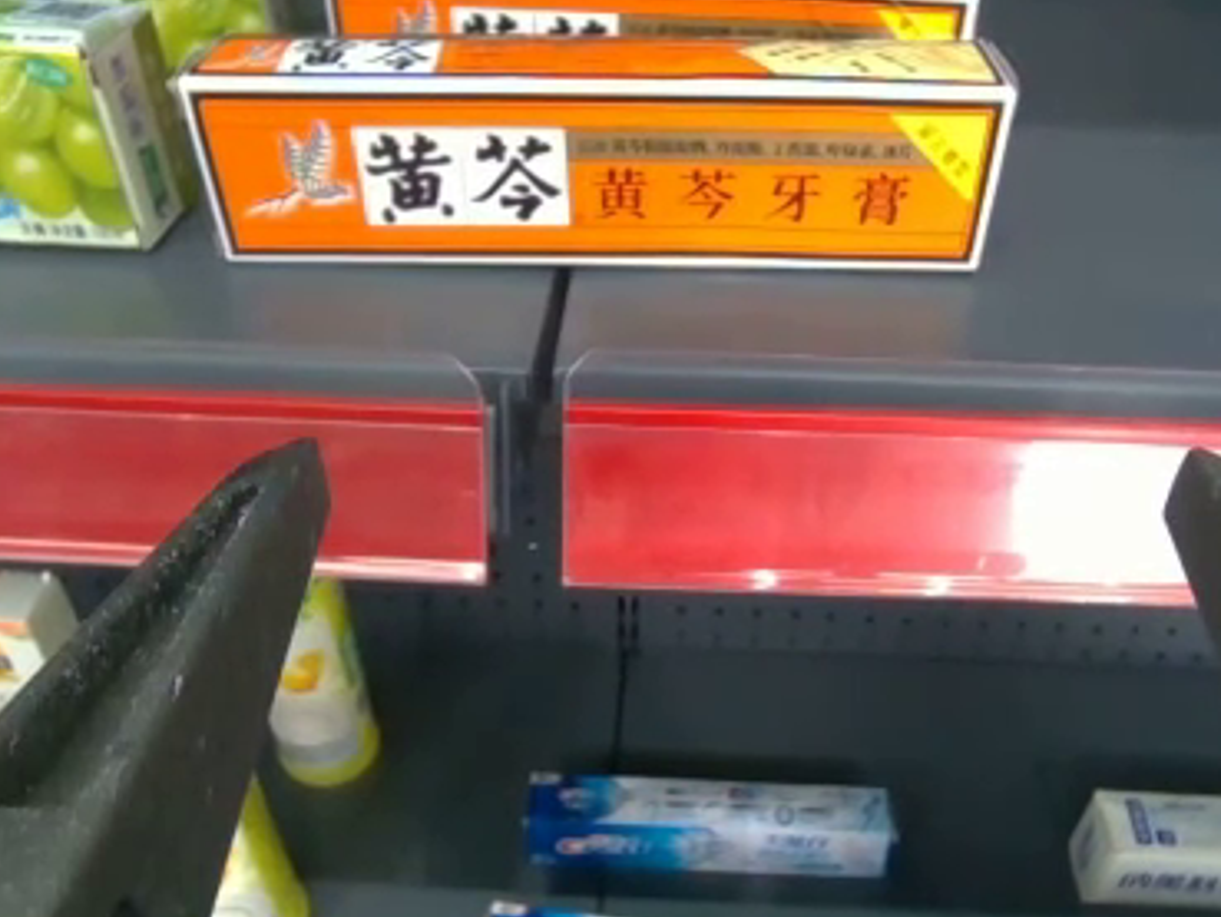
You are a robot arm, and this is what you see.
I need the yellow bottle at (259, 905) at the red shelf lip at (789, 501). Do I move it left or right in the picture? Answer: Right
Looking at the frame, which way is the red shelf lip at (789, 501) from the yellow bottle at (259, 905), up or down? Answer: Up
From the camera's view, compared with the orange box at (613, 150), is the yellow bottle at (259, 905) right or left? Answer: Left
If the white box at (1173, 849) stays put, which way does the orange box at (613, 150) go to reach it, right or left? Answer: Right
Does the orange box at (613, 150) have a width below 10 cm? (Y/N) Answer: Y
